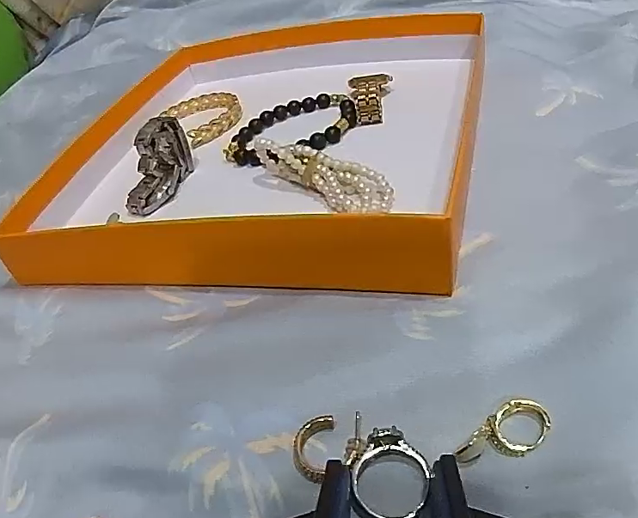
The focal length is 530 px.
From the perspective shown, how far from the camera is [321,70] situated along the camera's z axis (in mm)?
327

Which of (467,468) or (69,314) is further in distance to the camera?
(69,314)

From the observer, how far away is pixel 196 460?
13.7 centimetres

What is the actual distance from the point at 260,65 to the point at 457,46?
0.129m

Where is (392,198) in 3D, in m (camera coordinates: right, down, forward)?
(0.028, -0.024, 0.204)

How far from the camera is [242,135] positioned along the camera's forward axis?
0.894 feet

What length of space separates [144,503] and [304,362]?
62 mm

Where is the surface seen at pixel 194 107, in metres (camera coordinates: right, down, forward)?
(-0.080, -0.097, 0.324)

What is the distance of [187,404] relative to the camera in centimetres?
15.2

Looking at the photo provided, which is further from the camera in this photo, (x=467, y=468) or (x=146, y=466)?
(x=146, y=466)

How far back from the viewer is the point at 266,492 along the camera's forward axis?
125mm

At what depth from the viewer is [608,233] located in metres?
0.165

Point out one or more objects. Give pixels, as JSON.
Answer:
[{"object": "gold half-hoop earring", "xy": [313, 447]}, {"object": "gold hoop", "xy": [518, 429]}]

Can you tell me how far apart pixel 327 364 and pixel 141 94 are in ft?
0.802

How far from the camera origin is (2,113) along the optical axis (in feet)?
1.606

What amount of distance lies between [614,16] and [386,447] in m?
0.357

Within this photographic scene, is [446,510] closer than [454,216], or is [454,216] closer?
[446,510]

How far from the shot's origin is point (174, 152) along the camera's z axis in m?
0.254
